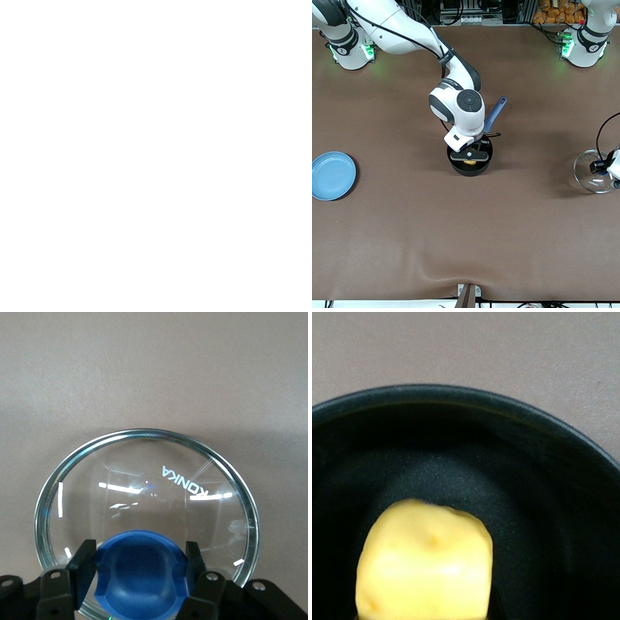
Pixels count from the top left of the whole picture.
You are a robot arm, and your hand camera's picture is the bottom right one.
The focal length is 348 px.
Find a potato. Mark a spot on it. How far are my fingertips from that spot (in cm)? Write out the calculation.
Where the fingertips would meet: at (426, 603), depth ≈ 16.4 cm
Potato: at (422, 593), depth ≈ 12.5 cm
Ahead = object depth - fingertip depth = 12.5 - 16.4 = -3.9 cm
Right of the fingertips ≈ 0.1 cm
Down from the fingertips ≈ -1.8 cm
Straight-line distance = sqrt(ahead^2 + right^2 + down^2) = sqrt((-3.9)^2 + 0.1^2 + (-1.8)^2) = 4.3 cm
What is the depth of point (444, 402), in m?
0.103
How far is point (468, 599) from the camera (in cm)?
12.6
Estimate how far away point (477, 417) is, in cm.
12.2
